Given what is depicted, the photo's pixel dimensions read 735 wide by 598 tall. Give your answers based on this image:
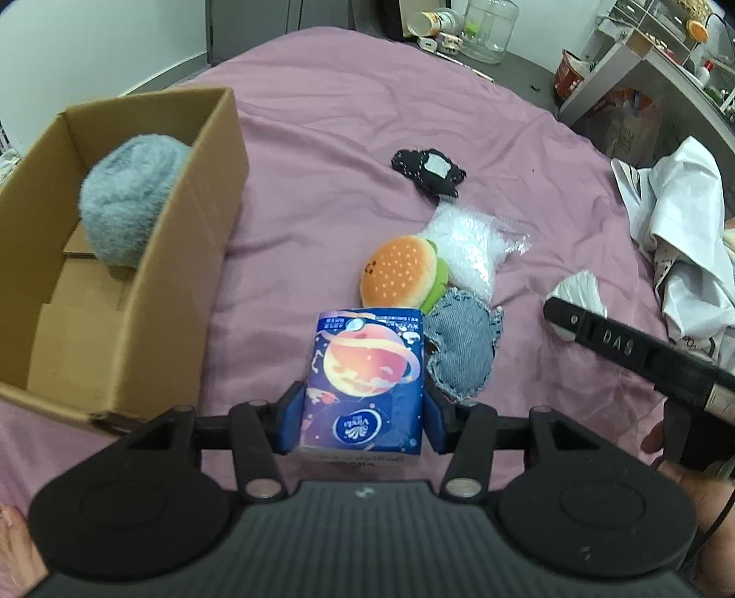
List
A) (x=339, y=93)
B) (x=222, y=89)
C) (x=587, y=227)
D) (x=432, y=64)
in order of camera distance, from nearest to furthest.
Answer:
(x=222, y=89), (x=587, y=227), (x=339, y=93), (x=432, y=64)

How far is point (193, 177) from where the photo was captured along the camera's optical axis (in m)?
0.143

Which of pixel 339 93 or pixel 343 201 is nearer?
pixel 343 201

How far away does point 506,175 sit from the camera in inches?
12.40

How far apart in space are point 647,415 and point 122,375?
0.349 metres

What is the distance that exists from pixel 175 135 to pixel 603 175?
19.60 inches

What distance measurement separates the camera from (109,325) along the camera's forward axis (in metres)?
0.183

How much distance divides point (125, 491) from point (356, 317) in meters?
0.119

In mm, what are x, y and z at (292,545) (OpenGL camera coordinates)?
(-11, -39, -45)

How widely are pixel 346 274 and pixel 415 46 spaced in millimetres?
640

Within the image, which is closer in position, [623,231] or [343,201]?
[343,201]

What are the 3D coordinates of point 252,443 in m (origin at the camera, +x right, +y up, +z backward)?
(-0.027, -0.034, -0.076)

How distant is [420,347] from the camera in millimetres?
144

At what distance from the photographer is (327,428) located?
0.125 m

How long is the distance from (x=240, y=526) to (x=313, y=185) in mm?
257

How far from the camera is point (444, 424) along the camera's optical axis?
10.1 centimetres

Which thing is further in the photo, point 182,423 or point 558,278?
point 558,278

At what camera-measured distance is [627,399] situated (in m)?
0.202

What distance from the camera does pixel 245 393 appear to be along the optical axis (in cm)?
18.6

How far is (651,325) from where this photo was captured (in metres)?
0.260

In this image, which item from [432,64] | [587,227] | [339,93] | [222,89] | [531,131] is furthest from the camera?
[432,64]

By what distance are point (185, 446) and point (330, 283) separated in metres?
0.162

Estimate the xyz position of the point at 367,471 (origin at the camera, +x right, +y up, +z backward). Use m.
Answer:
(0.002, -0.086, -0.165)
